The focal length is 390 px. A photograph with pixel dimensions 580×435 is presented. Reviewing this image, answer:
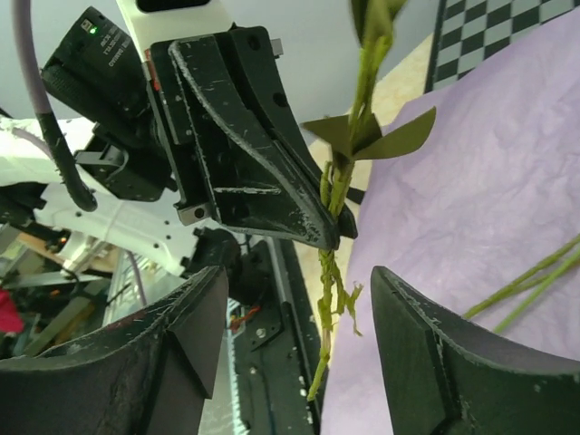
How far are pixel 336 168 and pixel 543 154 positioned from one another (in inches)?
14.19

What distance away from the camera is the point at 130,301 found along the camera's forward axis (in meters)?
0.994

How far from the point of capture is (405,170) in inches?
20.83

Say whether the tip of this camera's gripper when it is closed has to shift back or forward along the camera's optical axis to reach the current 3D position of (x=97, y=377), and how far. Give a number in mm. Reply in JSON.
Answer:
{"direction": "back", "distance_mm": 90}

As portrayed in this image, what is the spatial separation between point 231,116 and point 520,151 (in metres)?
0.367

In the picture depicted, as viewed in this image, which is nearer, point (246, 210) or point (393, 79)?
point (246, 210)

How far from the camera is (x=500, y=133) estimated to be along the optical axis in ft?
1.461

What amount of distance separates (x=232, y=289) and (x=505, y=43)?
1.699ft

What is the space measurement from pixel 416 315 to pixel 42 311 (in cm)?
377.8

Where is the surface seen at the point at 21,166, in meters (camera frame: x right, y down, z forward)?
(-0.265, -0.051, 0.395)

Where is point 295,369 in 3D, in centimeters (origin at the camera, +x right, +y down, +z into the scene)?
(0.8, 19.9, 51.1)

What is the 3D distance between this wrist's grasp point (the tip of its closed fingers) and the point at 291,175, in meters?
0.050

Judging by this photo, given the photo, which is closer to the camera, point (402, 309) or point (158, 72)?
point (402, 309)

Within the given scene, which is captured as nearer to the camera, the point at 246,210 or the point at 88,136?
the point at 246,210

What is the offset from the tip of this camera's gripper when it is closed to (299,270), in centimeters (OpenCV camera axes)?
(1.3, 6.2, 46.5)

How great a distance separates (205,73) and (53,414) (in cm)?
16.8

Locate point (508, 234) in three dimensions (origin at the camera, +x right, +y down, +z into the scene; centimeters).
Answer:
(22.9, 1.8, 39.8)

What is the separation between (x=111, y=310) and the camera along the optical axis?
1.055m

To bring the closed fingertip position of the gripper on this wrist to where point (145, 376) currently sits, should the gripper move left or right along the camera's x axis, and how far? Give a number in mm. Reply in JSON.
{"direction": "left", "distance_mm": 30}

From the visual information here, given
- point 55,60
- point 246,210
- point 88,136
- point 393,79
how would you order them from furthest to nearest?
point 393,79 > point 88,136 > point 55,60 > point 246,210

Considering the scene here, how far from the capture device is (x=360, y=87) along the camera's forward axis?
5.00 inches

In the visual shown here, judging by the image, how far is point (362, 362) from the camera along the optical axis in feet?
1.459

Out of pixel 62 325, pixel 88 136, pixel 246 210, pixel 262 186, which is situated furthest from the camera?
pixel 62 325

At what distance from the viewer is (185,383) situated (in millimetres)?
101

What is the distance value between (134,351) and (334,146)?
0.292ft

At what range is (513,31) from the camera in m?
0.513

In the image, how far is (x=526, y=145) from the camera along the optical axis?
0.419 m
